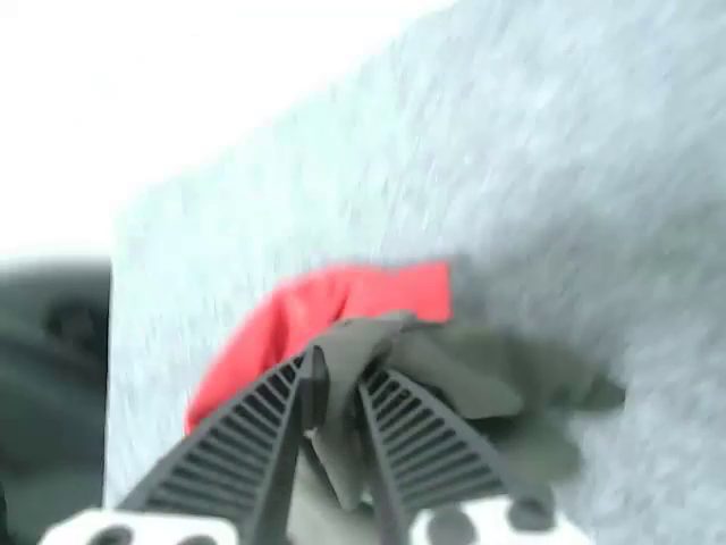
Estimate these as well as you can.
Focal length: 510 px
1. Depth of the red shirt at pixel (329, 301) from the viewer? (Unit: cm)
34.6
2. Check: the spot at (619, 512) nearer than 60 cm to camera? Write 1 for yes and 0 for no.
1
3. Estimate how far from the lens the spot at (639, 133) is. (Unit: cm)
29.4
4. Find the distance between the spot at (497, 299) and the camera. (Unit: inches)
12.3
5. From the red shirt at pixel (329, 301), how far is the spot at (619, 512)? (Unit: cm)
20.1
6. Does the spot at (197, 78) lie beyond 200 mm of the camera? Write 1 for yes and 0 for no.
1
